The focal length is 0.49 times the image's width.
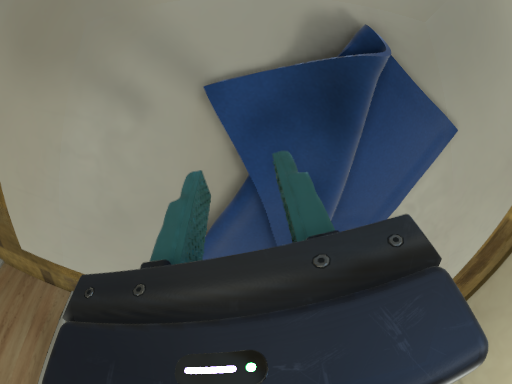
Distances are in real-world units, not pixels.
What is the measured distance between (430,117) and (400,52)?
0.069m

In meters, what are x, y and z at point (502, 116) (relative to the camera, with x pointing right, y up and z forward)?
(0.302, 0.093, 0.191)

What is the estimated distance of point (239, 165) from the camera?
21.2 cm

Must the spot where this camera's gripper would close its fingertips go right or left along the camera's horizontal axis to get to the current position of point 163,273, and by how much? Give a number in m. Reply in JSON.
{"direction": "left", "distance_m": 0.017}

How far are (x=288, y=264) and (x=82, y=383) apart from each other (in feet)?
0.201

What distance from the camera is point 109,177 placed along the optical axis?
8.19 inches

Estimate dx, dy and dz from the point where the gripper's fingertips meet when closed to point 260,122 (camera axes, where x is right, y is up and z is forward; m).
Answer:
(0.013, 0.043, 0.034)

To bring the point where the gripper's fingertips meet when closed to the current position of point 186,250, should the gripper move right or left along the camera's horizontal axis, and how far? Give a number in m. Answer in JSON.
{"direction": "left", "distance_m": 0.018}

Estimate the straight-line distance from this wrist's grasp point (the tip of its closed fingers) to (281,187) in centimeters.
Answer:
4.2

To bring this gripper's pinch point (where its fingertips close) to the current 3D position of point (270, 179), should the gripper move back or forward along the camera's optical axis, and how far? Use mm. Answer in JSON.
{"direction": "forward", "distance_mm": 51}

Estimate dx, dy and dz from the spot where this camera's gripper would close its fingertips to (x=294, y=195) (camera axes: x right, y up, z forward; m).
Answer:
(0.026, -0.012, -0.047)

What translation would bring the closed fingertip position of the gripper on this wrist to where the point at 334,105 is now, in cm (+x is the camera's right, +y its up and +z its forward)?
(6.5, 5.1, 1.3)

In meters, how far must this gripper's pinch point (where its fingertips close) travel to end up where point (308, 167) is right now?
0.070

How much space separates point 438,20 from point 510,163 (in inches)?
10.03

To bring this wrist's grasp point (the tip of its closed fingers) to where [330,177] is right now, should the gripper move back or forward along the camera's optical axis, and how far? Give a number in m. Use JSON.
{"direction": "forward", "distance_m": 0.044}

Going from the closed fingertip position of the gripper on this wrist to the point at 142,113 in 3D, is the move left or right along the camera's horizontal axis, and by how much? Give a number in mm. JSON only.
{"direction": "left", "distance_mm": 81}

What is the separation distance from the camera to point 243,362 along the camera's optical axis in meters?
0.040

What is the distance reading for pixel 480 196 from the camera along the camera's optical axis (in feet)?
0.844

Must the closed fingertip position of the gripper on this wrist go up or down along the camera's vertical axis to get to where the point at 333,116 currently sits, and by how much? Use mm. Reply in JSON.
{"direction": "up", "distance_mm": 44}

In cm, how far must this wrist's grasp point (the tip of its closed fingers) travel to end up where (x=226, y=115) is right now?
5.8
